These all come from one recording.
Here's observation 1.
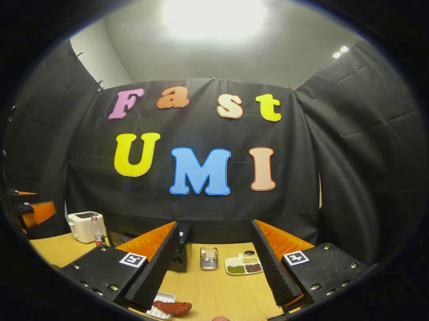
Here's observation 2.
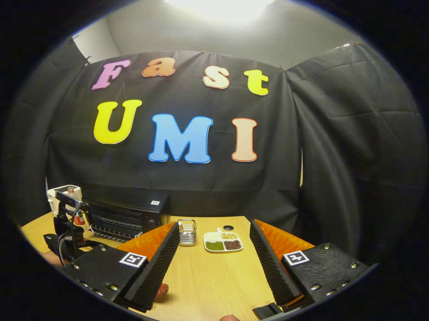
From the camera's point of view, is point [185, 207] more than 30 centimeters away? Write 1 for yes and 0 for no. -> 1
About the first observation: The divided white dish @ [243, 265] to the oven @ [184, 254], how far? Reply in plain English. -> Roughly 26 centimeters in a straight line.
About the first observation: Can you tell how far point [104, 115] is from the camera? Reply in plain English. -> Around 83 centimeters.
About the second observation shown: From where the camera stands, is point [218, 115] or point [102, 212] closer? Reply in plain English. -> Point [102, 212], I think.
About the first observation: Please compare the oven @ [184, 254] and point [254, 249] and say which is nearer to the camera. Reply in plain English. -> Should be the oven @ [184, 254].
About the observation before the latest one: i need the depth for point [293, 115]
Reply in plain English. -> About 91 centimeters from the camera.
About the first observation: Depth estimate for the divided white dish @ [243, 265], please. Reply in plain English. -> That's 44 centimeters.
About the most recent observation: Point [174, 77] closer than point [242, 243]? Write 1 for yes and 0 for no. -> 0
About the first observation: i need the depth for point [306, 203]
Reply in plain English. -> 73 centimeters from the camera.
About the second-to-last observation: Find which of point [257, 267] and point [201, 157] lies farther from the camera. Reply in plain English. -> Point [201, 157] is farther.
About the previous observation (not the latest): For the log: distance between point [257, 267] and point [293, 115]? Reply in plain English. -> Roughly 109 centimeters.
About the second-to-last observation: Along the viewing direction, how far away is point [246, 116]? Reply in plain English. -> Roughly 90 centimeters from the viewpoint.
